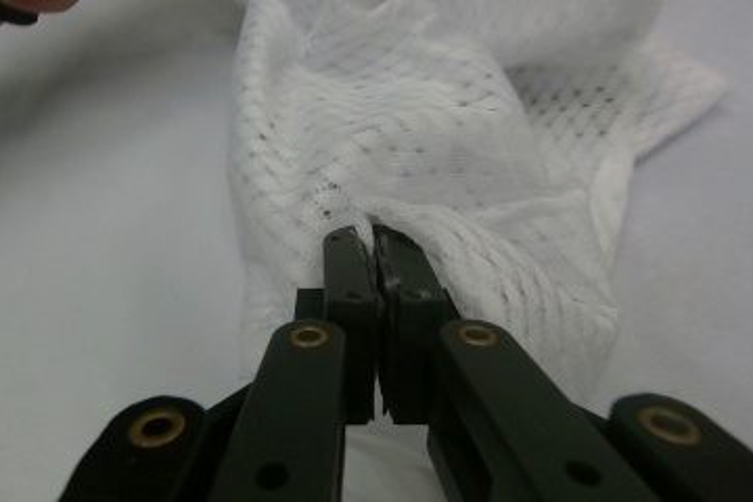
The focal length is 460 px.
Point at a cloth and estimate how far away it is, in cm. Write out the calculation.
Location: (452, 120)
Edges: (232, 181), (625, 200)
Apparent size = sqrt((625 - 232)^2 + (200 - 181)^2) = 393 px
True size: about 12.5 cm
Depth = focal length * true size / apparent size = 460 * 12.5 / 393 = 14.6 cm
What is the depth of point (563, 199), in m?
0.142
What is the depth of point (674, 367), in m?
0.117
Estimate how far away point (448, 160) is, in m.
0.142
